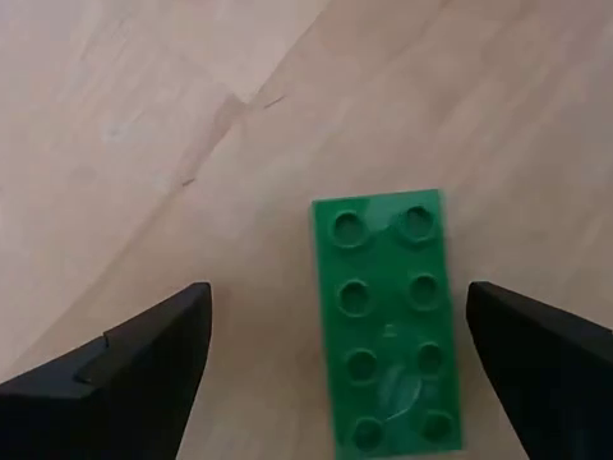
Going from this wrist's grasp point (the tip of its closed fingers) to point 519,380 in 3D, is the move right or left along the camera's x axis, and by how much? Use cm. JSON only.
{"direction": "right", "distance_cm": 3.6}

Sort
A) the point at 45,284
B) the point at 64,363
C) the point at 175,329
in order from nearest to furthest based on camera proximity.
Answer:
1. the point at 64,363
2. the point at 175,329
3. the point at 45,284

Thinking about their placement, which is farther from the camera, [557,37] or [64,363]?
[557,37]

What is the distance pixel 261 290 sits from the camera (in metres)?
0.116

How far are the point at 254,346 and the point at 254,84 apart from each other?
0.242 feet

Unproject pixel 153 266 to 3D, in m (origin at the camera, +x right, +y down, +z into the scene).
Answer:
(-0.043, 0.010, 0.115)

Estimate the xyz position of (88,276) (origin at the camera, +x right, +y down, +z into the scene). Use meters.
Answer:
(-0.061, 0.013, 0.115)

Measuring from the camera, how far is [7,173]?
114 mm

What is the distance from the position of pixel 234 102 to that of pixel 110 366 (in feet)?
0.257

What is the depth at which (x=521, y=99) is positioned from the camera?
0.119m

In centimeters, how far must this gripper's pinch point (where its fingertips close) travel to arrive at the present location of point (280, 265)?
2.0

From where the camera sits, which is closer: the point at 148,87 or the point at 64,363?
the point at 64,363

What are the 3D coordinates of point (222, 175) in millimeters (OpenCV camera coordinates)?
(-24, -15, 116)

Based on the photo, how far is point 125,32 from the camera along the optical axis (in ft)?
0.379

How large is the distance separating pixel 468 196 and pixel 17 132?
12.9cm

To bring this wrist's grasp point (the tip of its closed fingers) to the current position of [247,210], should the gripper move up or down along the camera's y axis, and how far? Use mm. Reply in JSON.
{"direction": "up", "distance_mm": 26}

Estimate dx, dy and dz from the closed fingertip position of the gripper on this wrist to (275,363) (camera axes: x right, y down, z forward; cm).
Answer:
(-1.7, 1.8, 0.7)

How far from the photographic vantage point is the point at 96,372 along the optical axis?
6.2 cm

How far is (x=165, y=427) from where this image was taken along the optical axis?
0.082m

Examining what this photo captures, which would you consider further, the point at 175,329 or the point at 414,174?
the point at 414,174

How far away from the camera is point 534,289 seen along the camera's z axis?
119mm

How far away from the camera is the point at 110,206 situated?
4.53 inches

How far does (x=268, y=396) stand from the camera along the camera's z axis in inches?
4.57

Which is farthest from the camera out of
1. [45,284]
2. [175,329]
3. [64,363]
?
[45,284]

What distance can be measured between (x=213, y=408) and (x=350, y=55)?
107 millimetres

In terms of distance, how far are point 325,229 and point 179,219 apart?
0.043 meters

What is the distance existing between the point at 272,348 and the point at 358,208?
0.047 m
